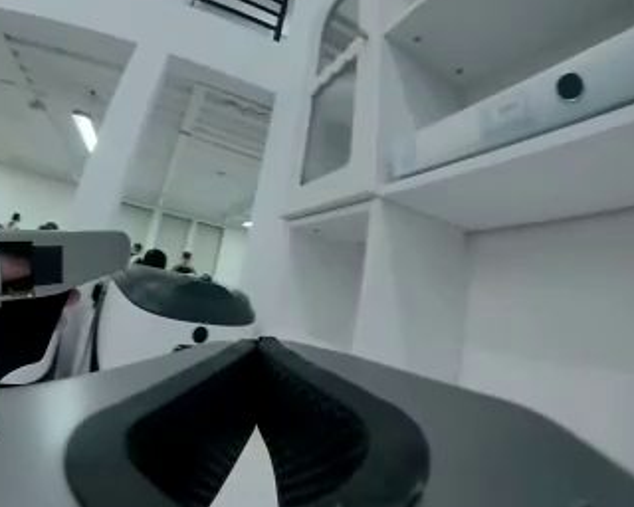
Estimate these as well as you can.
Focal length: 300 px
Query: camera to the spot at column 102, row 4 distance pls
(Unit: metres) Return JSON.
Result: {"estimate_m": 1.138}
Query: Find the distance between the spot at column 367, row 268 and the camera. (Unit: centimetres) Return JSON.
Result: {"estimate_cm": 41.7}
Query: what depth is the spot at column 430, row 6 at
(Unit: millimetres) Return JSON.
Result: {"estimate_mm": 381}
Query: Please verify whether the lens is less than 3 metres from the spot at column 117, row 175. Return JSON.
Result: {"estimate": true}
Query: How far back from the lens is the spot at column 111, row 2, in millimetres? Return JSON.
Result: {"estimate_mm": 1168}
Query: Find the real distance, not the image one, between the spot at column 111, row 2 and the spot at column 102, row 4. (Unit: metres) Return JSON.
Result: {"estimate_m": 0.066}
